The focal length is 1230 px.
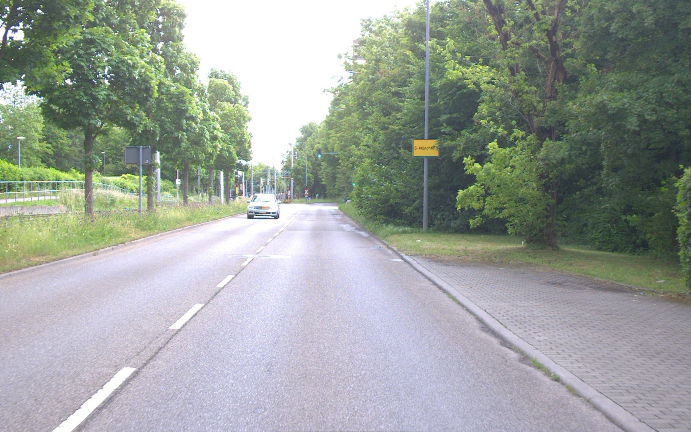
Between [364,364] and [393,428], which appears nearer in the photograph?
[393,428]

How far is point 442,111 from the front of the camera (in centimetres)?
4218

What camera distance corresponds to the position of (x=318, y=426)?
8.18m

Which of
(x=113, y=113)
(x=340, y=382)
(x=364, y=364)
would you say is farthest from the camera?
(x=113, y=113)

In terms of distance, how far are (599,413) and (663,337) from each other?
476 centimetres

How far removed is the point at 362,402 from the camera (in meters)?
9.16

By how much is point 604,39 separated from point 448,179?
18478 millimetres

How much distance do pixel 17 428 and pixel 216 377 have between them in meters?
2.54

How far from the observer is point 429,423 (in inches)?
326

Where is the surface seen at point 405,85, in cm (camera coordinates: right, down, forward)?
(246, -500, 4907)

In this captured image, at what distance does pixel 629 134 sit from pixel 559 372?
14.8 m

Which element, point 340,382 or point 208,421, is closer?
point 208,421

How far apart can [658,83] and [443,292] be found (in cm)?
691

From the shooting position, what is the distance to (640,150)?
23309mm

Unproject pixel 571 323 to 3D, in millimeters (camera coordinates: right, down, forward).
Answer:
(2732, 1334, 14779)

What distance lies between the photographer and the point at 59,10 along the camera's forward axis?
72.5 feet

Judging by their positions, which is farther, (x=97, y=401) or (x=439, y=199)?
(x=439, y=199)

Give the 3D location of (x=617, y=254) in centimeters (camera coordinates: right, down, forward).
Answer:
(615, 96, 2767)

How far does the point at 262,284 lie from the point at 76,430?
12.4 metres

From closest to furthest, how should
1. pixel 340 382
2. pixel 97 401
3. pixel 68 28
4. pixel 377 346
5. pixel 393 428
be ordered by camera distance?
pixel 393 428
pixel 97 401
pixel 340 382
pixel 377 346
pixel 68 28

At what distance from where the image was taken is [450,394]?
950 cm

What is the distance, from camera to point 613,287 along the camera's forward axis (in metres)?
20.5

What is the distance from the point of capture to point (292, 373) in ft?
34.7
